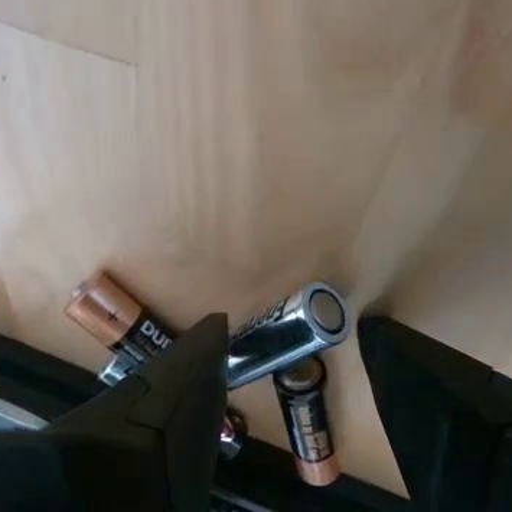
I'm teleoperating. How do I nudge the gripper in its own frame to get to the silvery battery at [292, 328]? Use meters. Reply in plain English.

0.003 m to the left, 0.007 m up and 0.008 m back.

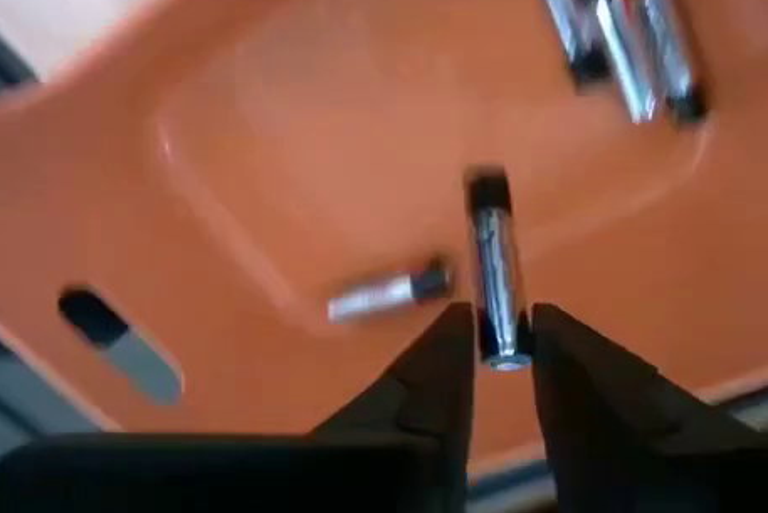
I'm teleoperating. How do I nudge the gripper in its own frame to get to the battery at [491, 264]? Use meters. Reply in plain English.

0.003 m to the left, 0.011 m up and 0.002 m forward.

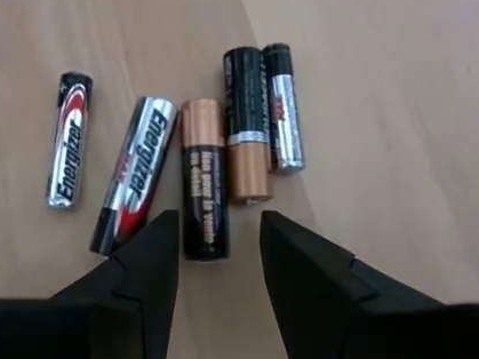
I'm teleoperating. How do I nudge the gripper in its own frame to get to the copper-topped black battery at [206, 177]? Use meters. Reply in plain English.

0.005 m to the left, 0.013 m up and 0.001 m forward.

